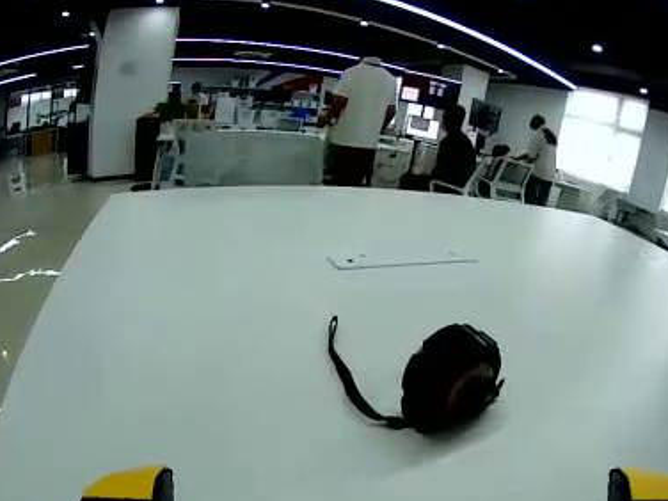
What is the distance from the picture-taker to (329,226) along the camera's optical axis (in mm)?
811

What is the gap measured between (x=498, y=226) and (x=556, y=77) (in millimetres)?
6278

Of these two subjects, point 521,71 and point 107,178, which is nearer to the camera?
point 107,178

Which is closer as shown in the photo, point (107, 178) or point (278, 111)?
point (107, 178)

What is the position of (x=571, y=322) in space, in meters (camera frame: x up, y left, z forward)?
(-0.107, -0.374, 0.504)

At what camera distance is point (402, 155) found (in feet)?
12.742

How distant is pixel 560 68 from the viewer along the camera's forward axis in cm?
510.4

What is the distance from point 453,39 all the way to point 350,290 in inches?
262.14

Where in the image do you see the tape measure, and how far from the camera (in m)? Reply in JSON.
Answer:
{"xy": [450, 377], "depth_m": 0.265}

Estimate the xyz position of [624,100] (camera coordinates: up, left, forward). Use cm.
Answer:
(285.7, -473.1, 467.9)

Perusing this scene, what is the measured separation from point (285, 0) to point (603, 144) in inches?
224.23

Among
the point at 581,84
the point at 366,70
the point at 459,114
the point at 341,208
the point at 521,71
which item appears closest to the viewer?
the point at 341,208

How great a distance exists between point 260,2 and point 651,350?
619.2 centimetres

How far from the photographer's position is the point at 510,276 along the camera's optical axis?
0.666 meters

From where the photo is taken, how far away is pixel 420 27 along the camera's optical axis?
5.386m

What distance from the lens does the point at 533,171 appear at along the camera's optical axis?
462.4 centimetres

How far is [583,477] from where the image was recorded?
22.4cm

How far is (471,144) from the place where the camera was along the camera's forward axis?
3379 millimetres
